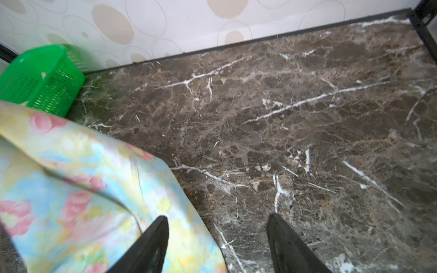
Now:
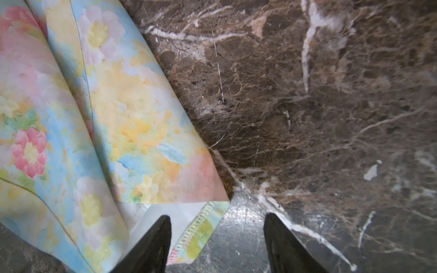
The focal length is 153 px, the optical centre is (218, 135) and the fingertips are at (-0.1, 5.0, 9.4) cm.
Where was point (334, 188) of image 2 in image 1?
out of view
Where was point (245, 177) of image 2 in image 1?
[246, 266]
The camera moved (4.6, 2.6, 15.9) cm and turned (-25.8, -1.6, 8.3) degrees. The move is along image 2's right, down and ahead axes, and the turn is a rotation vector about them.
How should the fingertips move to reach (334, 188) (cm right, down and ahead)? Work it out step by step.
Match in image 1: out of view, so can't triangulate
Depth by eye ≈ 11.2 cm
Right of the camera ≈ 8.5 cm
Down from the camera ≈ 3.6 cm
From the fingertips = (right, down, depth) − fingertips = (8.5, 3.6, 11.2) − (-0.1, 5.0, 9.4) = (8.6, -1.4, 1.8) cm
Between the fingers? no
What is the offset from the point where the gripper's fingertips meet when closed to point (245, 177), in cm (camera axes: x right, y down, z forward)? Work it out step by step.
Match in image 1: (246, 266)
Lens distortion: small, but non-square pixels can throw off triangulation
Depth by eye ≈ 13.1 cm
Right of the camera ≈ 2.3 cm
Down from the camera ≈ 3.4 cm
From the fingertips = (right, down, depth) − fingertips = (2.3, 3.4, 13.1) − (-0.1, 5.0, 9.4) = (2.4, -1.6, 3.7) cm
Between the fingers? no
